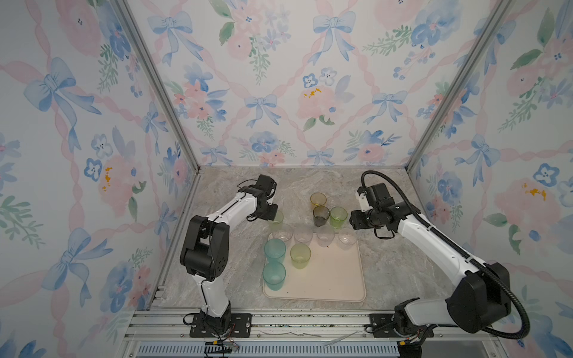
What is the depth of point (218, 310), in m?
0.62
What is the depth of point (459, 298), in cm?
44.0
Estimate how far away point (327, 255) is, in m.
0.94
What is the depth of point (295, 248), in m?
0.83
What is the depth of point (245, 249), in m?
0.94
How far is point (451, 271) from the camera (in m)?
0.46
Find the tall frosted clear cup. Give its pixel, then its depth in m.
(303, 233), 0.936 m
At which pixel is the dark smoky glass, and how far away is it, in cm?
(321, 213), 100.8 cm
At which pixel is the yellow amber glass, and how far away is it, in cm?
(318, 199), 102.5 cm
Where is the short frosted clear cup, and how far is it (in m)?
(325, 235), 0.971 m
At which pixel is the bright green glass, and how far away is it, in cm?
(337, 215), 104.4 cm
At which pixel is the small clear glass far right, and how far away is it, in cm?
(346, 237), 94.7 cm
